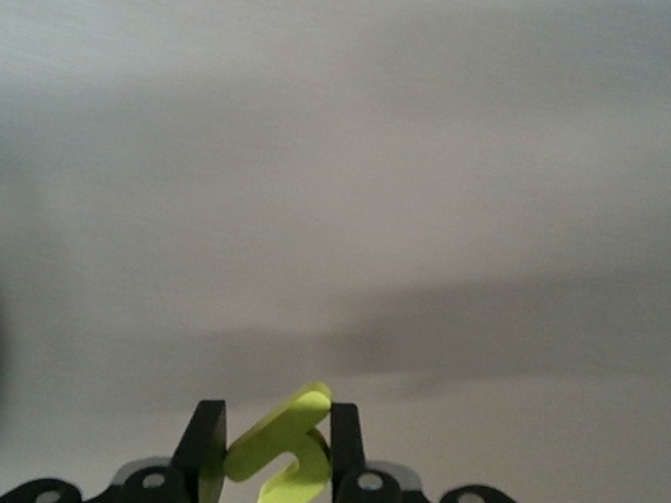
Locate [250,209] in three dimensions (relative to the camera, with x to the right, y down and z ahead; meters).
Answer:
(-0.028, -0.014, 0.194)

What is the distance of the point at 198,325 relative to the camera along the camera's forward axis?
211 mm

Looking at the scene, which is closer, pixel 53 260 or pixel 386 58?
pixel 386 58

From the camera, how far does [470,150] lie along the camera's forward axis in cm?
18.2

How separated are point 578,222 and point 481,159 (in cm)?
3.7

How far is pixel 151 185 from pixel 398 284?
0.293ft

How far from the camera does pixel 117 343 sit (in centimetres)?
21.6

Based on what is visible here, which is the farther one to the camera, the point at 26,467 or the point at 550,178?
the point at 26,467

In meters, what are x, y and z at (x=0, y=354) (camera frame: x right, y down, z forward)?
(-0.129, 0.040, 0.221)

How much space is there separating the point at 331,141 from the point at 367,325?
0.066 metres

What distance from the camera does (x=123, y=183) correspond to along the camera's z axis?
7.63 inches

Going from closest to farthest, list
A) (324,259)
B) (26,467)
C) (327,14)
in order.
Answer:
(327,14) → (324,259) → (26,467)

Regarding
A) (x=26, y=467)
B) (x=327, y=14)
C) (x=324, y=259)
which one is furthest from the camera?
(x=26, y=467)

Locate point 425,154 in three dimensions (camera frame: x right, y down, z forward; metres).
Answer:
(0.028, -0.030, 0.183)

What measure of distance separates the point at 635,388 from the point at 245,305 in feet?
0.454

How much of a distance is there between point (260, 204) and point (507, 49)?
8.9cm

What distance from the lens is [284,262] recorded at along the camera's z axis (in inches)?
7.86

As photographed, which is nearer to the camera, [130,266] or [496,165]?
[496,165]

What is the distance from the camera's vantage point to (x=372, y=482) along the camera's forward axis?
0.389ft

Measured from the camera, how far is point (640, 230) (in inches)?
7.37

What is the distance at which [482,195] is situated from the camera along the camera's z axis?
7.35 inches

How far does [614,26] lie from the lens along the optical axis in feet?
0.547

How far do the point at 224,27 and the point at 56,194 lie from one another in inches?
3.22
